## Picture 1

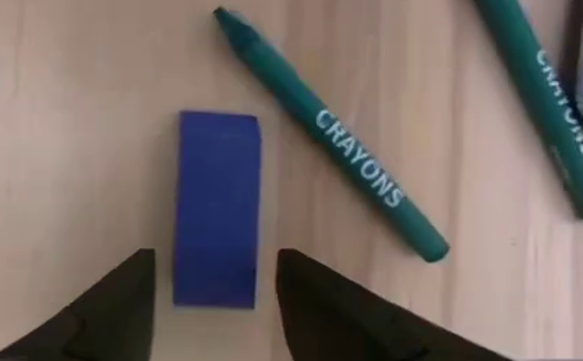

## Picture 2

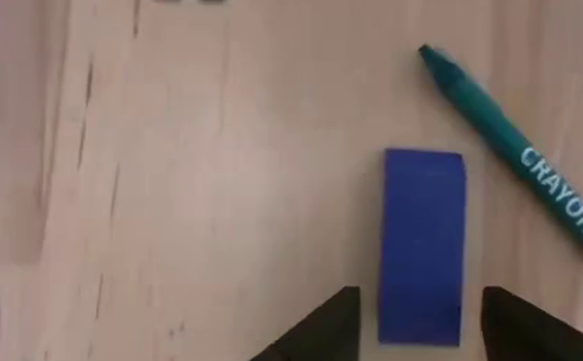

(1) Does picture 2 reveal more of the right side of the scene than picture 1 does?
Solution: no
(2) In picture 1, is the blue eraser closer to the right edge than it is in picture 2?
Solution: no
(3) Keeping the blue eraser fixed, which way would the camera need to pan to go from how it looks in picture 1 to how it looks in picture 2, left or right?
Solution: left
